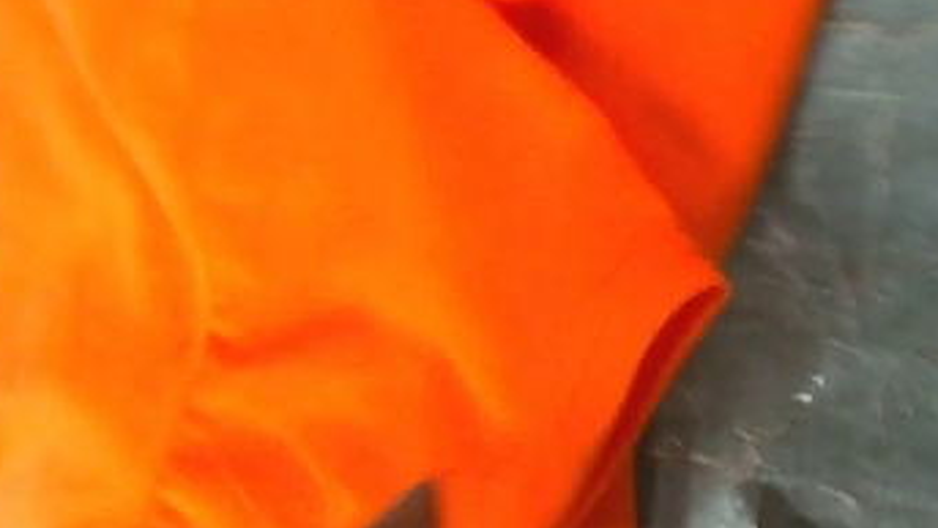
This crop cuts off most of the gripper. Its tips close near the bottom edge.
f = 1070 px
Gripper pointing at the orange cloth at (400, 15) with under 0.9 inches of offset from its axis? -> no
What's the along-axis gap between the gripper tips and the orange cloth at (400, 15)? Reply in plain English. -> 3.2 inches or so.
